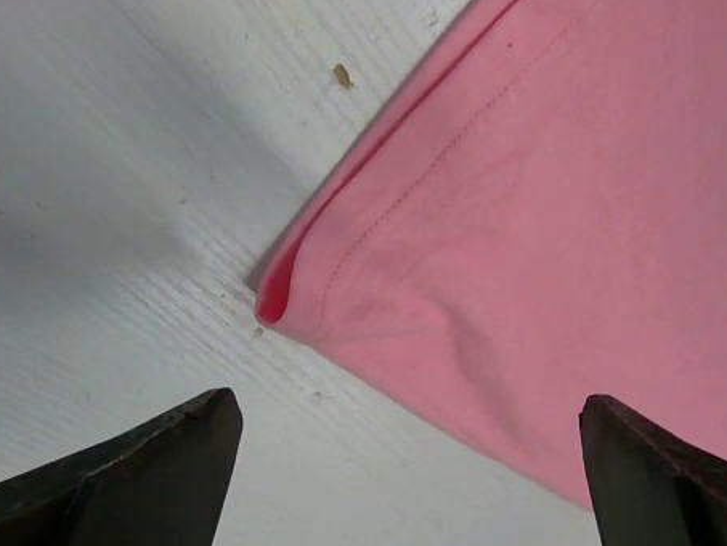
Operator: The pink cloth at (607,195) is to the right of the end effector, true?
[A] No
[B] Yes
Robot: B
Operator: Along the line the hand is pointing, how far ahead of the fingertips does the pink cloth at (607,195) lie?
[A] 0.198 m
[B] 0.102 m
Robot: B
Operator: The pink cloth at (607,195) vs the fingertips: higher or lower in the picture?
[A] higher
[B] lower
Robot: A
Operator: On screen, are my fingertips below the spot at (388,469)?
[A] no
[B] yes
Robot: A
